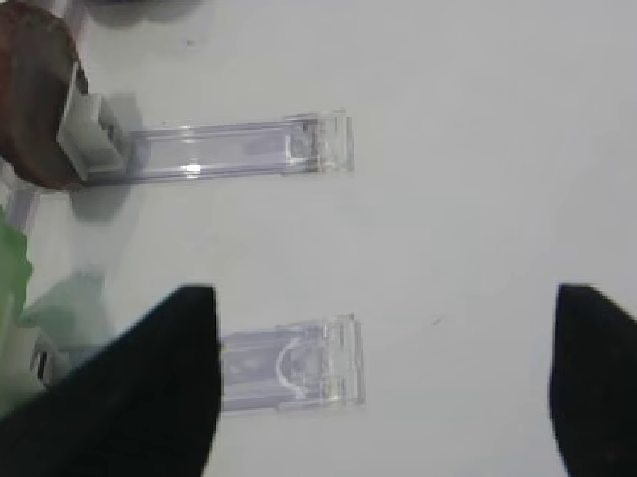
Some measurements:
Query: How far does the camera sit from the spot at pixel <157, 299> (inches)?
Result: The spot at pixel <157, 299> sits about 14.4 in away.
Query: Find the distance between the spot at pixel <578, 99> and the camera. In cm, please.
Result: Maybe 40.1 cm.
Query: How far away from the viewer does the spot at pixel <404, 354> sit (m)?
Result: It's 0.337 m away.
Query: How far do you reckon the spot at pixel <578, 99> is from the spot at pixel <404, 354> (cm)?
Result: approx 17.9 cm
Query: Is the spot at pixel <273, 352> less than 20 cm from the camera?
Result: nope
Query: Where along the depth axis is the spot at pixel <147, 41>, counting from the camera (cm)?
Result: 46.1 cm, roughly.
